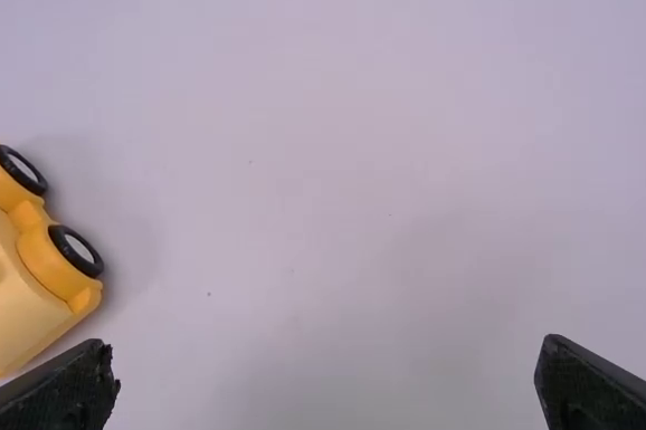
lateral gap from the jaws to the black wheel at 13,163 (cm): 13 to the left
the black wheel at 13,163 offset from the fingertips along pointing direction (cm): 10
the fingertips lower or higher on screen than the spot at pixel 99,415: higher
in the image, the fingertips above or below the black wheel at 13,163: below
